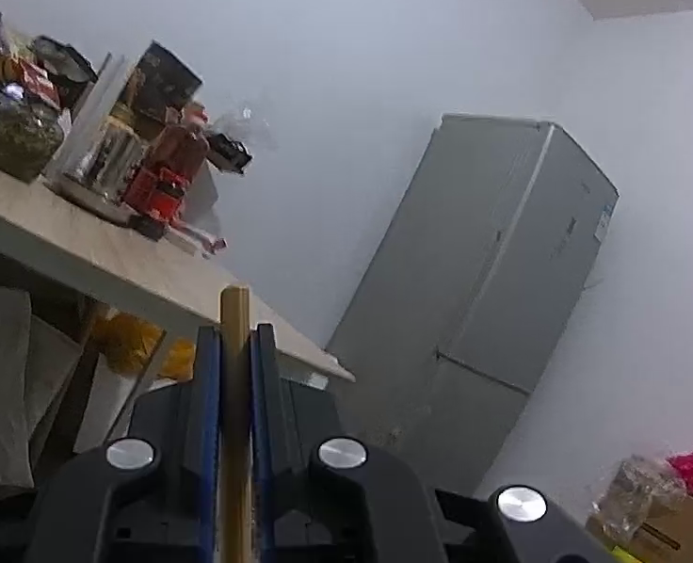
The distance between the camera and the spot at <596, 107> comes out to 2.62 m.
From the camera's viewpoint, the farther of the spot at <93, 77> and the spot at <676, 180> is the spot at <676, 180>.
From where the picture was taken, the spot at <458, 397> is about 2.01 m away.
The depth of the spot at <254, 234> minus the depth of the spot at <144, 241> comes out to 1.16 m.
The real-world distance between the spot at <596, 107> and the spot at <254, 234> is approximately 1.80 m.
The spot at <679, 236> appears at a camera distance of 2.05 m.
